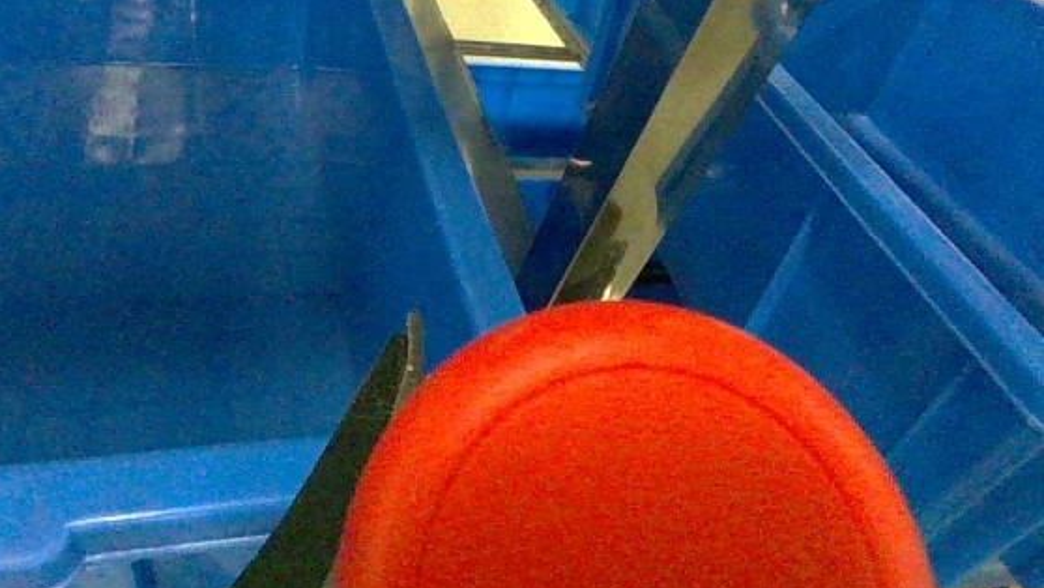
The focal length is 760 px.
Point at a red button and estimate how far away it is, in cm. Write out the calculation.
Pixel: (635, 476)
Endpoints: (369, 462), (884, 462)
Size in the image = 884 - 369 = 515 px
True size ≈ 4.6 cm
Depth = focal length * true size / size in the image = 760 * 4.6 / 515 = 6.8 cm
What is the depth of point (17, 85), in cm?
54.3
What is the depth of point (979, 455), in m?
0.279
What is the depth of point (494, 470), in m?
0.066
